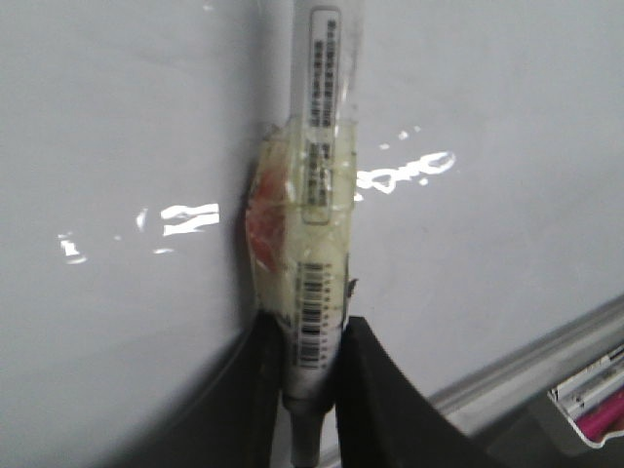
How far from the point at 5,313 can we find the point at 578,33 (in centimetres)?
20.2

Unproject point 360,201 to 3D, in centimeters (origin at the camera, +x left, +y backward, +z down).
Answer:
(-1.4, -13.6, -0.4)

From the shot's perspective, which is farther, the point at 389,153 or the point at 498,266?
the point at 498,266

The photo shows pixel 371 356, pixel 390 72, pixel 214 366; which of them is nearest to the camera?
pixel 371 356

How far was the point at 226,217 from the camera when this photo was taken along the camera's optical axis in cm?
11.3

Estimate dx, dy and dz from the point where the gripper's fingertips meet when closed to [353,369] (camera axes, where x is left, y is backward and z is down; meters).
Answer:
(-0.008, 0.025, -0.004)

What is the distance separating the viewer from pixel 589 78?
0.19 meters

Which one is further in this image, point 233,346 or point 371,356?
point 233,346

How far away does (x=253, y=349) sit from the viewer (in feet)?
0.31

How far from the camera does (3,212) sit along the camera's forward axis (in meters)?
0.09

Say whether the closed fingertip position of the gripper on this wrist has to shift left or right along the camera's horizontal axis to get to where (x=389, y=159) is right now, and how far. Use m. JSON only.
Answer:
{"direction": "right", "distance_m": 0.023}

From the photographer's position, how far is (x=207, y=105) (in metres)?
0.11

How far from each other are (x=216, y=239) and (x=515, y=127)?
0.11 m

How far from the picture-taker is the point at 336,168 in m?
0.09

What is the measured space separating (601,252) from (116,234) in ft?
0.61

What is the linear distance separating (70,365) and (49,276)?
0.064ft

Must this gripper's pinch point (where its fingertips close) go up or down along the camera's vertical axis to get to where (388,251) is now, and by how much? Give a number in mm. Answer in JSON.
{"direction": "up", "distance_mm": 22}

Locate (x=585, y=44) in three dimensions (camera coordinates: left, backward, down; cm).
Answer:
(-10.4, -18.5, -6.5)

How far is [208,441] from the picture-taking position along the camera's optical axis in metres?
0.07

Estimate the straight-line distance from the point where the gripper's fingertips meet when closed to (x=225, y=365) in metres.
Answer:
0.02

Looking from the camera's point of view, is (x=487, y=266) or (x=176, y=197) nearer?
(x=176, y=197)

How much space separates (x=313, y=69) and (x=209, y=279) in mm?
54

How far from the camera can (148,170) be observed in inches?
4.06

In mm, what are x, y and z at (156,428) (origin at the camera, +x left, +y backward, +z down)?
(35, -110, 48)

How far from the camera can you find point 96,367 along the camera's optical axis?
0.335 ft

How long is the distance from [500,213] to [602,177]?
0.200 feet

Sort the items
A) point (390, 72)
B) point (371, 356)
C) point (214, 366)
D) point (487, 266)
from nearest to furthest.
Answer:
1. point (371, 356)
2. point (214, 366)
3. point (390, 72)
4. point (487, 266)
